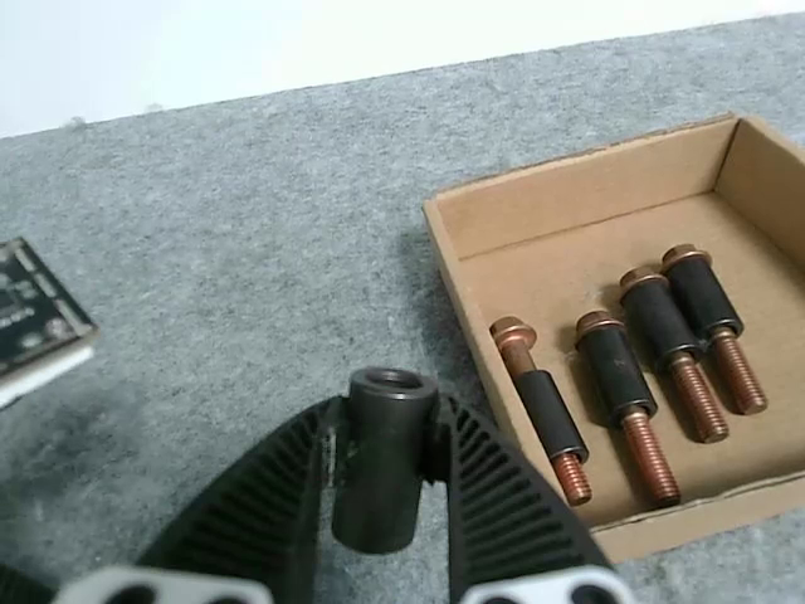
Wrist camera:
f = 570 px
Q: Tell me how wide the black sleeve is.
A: about 2.1 cm
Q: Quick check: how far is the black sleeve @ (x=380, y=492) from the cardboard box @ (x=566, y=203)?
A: about 18.3 cm
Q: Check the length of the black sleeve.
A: about 4.0 cm
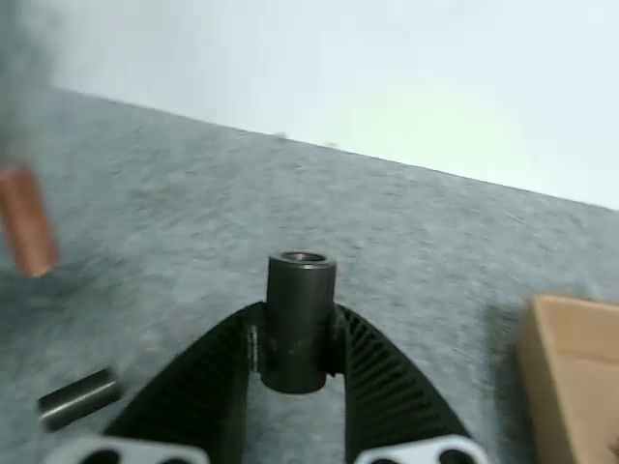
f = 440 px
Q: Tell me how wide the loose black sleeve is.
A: about 1.7 cm
